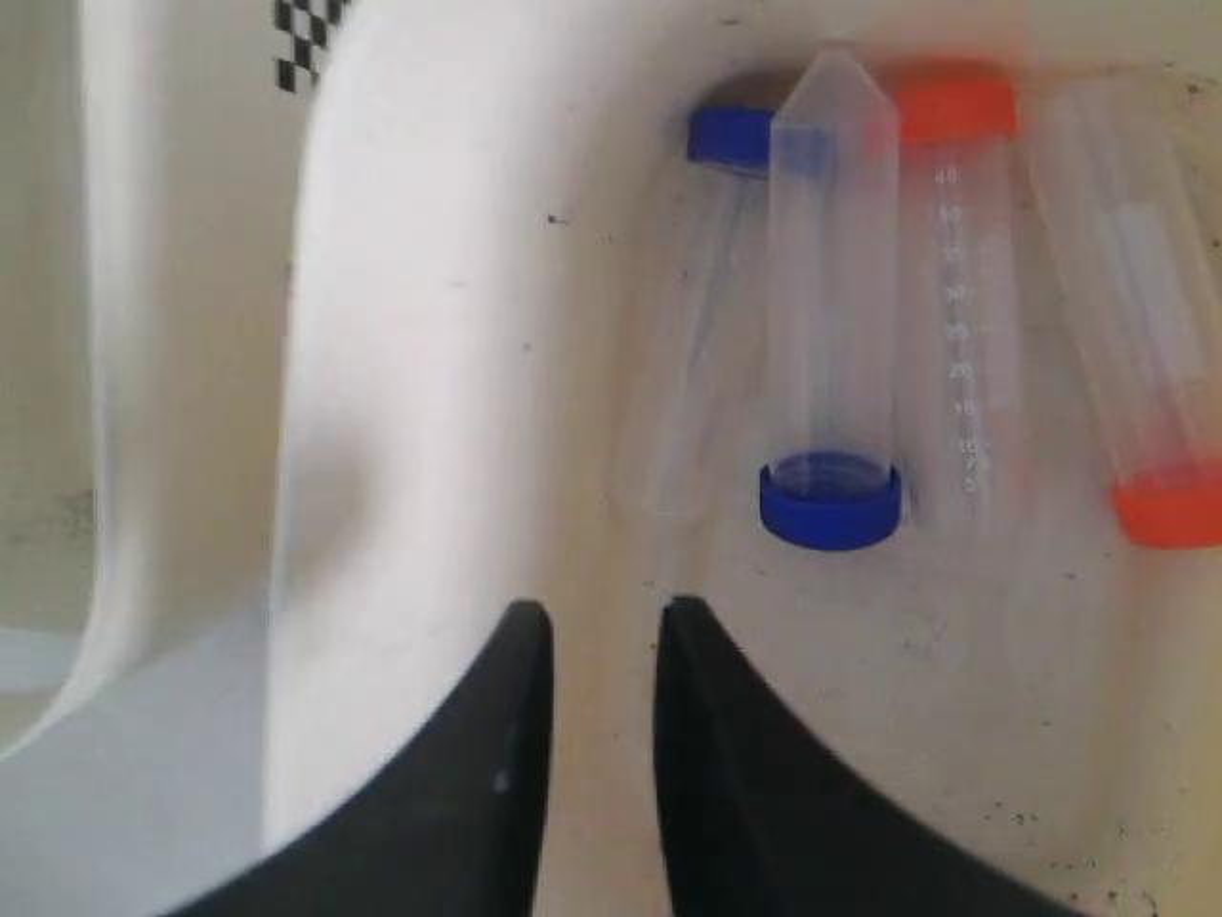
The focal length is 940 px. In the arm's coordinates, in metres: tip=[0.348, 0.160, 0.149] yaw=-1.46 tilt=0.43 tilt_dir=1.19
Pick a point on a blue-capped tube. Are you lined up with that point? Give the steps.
Blue-capped tube: at (831, 365)
Where the gripper would land: (782, 483)
Offset right in the picture ≈ 0.007 m
Offset up in the picture ≈ 0.027 m
Picture right, in the arm's axes = (cos(yaw), sin(yaw)) = (cos(-1.46), sin(-1.46)) = (0.111, -0.994)
Picture up, in the arm's axes = (-sin(yaw), cos(yaw)) = (0.994, 0.111)
Move = offset right × picture right + offset up × picture up = 0.007 × (0.111, -0.994) + 0.027 × (0.994, 0.111) = (0.028, -0.004) m
Target = tip + move = (0.348, 0.160) + (0.028, -0.004) = (0.376, 0.156) m
Distance to move = √(0.028² + (-0.004)²) = 0.028 m
Lined up (within 0.02 m)? 0.028 ≥ 0.02, so no
